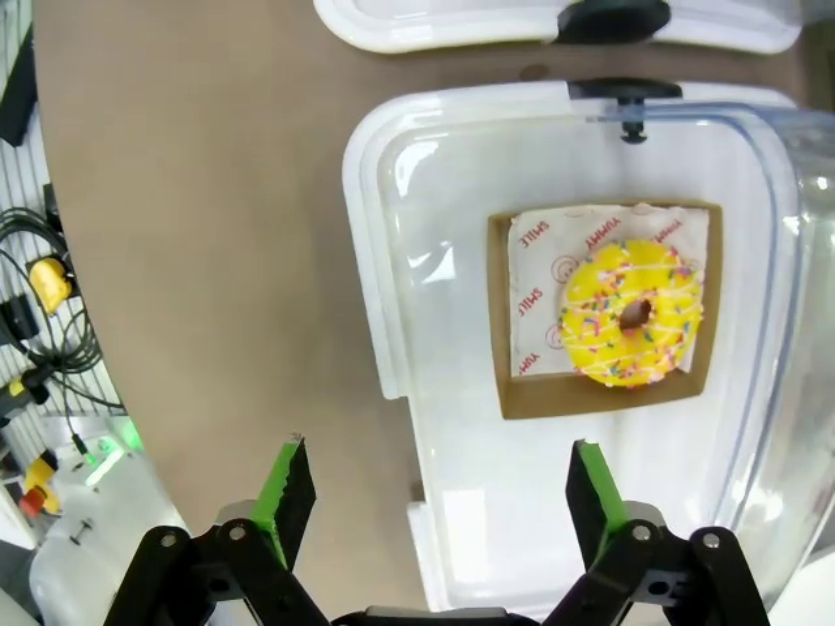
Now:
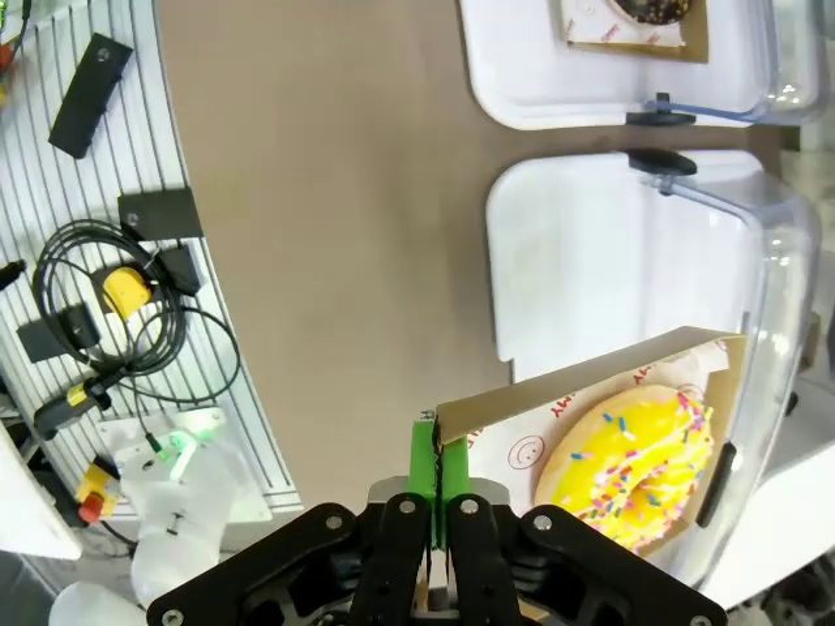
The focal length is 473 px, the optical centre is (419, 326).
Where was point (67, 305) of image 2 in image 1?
[12, 295]
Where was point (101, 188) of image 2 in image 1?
[34, 176]
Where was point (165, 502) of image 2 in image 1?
[76, 508]
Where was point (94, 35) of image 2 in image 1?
[31, 24]
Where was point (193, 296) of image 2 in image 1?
hidden
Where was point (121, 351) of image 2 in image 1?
[56, 345]
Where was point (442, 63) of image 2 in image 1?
out of view
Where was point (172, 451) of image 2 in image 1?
[99, 456]
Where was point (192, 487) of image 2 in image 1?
[104, 496]
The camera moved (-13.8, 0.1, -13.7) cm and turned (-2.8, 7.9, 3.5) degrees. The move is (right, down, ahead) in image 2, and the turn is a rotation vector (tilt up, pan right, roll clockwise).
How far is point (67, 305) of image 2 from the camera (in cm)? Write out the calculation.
Same point in image 1: (12, 295)
Lens distortion: too large to triangulate
Depth ≈ 53.3 cm
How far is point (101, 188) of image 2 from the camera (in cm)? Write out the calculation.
Same point in image 1: (34, 176)
Lens distortion: too large to triangulate
Depth ≈ 47.6 cm
